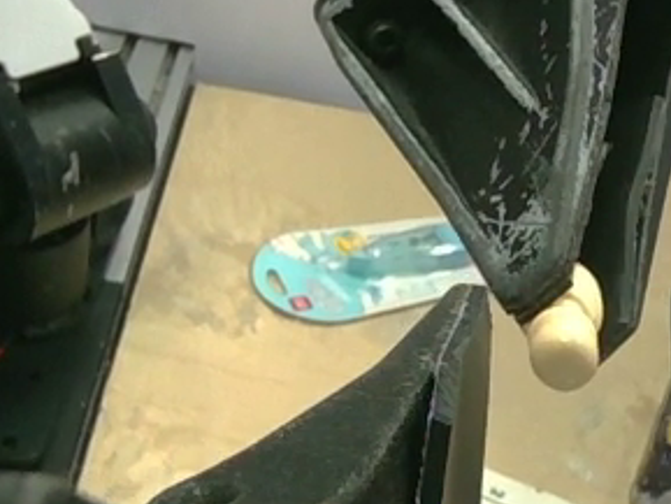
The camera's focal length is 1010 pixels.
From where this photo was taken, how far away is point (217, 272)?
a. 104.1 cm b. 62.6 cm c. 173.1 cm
b
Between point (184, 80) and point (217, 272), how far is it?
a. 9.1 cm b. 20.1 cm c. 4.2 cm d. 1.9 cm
b
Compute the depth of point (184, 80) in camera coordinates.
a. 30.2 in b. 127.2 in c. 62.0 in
a
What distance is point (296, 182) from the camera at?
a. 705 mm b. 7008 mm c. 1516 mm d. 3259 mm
a
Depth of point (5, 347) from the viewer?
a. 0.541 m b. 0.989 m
a
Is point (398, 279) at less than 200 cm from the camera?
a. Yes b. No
a
